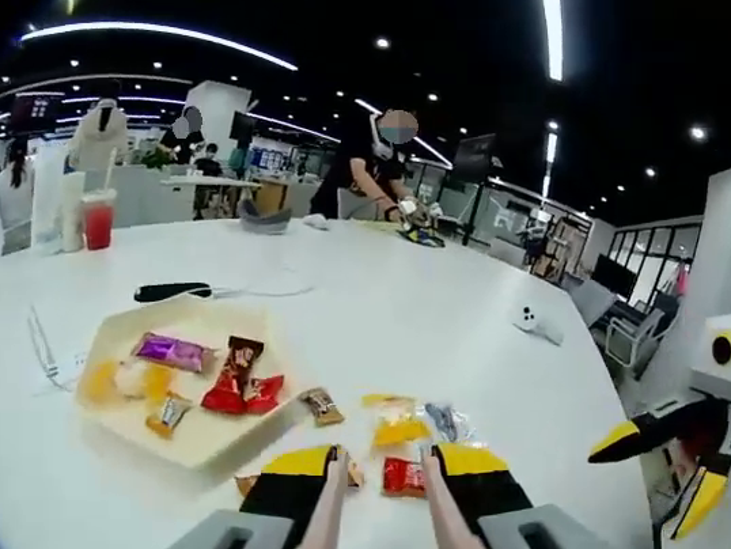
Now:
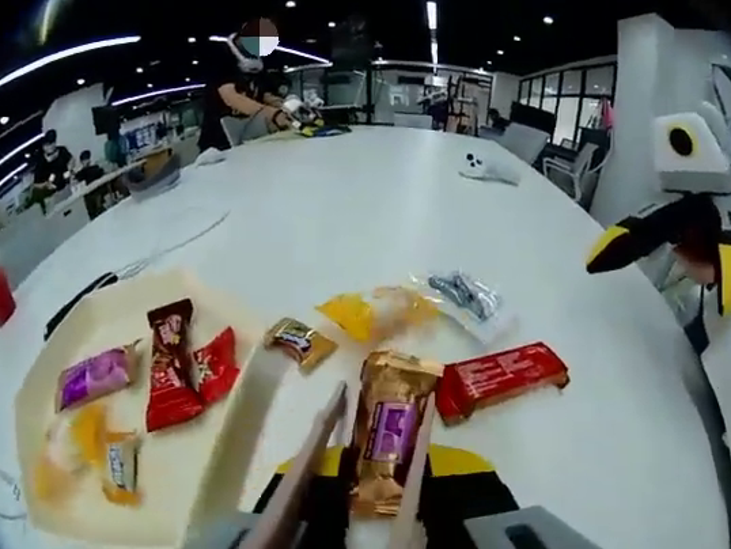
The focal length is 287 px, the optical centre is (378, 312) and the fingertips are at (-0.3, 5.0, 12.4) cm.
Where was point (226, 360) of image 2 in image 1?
[272, 394]
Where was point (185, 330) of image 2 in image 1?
[252, 361]
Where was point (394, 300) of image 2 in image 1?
[397, 407]
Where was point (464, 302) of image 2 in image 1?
[443, 427]
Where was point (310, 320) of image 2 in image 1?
[338, 398]
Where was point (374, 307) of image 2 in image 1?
[383, 407]
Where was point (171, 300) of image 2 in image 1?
[251, 338]
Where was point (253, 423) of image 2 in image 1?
[268, 437]
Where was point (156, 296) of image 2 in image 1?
[241, 328]
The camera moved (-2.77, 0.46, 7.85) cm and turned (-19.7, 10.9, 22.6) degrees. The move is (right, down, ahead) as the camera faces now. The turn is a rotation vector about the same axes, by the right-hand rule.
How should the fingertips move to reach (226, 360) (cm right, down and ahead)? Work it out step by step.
Match in image 1: (272, 394)
Lens distortion: too large to triangulate
Depth by eye: about 13.8 cm
Right of the camera: about -8.2 cm
Down from the camera: about 2.6 cm
From the fingertips = (right, down, depth) - fingertips = (-8.2, 2.6, 13.8) - (-0.3, 5.0, 12.4) = (-7.9, -2.4, 1.4) cm
Between the fingers? no
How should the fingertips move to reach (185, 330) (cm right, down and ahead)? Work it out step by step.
Match in image 1: (252, 361)
Lens distortion: too large to triangulate
Depth by eye: about 15.3 cm
Right of the camera: about -12.3 cm
Down from the camera: about 1.2 cm
From the fingertips = (right, down, depth) - fingertips = (-12.3, 1.2, 15.3) - (-0.3, 5.0, 12.4) = (-12.0, -3.8, 2.9) cm
Between the fingers? no
